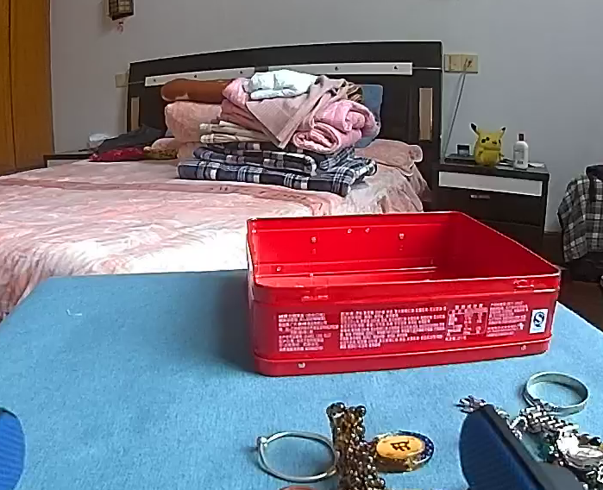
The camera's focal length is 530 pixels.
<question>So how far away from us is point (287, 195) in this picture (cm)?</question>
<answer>146.3 cm</answer>
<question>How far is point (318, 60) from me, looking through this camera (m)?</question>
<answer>2.655 m</answer>
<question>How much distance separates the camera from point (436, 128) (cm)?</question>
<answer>245.8 cm</answer>
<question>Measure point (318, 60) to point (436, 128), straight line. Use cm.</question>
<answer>70.8 cm</answer>
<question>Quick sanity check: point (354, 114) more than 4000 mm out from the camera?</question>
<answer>no</answer>
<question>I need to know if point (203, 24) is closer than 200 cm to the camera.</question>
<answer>no</answer>
